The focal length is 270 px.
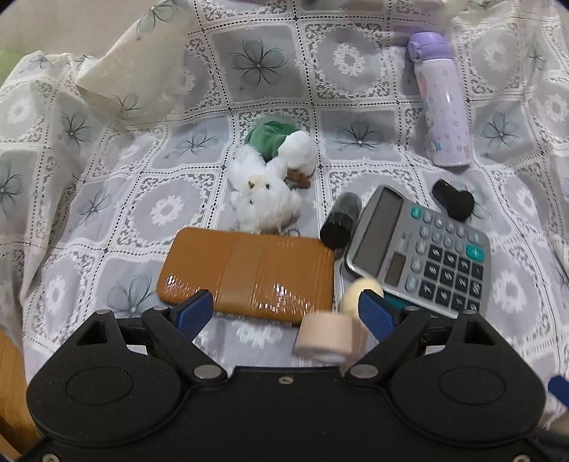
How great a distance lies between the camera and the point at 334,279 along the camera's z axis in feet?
0.73

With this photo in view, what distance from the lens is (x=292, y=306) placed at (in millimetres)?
195

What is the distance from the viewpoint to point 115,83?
28.8cm

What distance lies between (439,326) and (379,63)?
1.118 ft

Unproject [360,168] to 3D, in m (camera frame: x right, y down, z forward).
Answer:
(0.092, -0.080, 0.320)

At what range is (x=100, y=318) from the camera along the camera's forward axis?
77 millimetres

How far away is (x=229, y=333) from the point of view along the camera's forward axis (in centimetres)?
19.7

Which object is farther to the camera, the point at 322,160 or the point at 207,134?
the point at 207,134

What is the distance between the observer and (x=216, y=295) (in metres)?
0.20

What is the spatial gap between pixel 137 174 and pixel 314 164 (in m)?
0.25

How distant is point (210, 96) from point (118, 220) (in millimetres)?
217

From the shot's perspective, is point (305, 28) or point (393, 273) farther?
point (305, 28)

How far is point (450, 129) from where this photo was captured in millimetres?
278

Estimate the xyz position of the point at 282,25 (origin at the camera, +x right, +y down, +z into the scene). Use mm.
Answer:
(-7, -257, 258)

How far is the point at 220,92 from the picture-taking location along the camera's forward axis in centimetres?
33.4

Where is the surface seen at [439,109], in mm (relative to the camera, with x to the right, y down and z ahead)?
(196, -158, 276)

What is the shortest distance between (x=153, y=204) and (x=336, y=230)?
0.22 m

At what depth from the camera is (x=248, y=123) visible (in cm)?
37.2

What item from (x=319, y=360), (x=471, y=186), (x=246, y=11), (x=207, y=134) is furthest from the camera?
(x=207, y=134)

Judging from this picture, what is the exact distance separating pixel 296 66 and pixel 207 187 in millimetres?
188

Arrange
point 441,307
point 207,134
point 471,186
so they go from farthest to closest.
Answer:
1. point 207,134
2. point 471,186
3. point 441,307

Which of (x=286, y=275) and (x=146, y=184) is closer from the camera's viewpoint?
(x=286, y=275)

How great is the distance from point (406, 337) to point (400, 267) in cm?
15.1
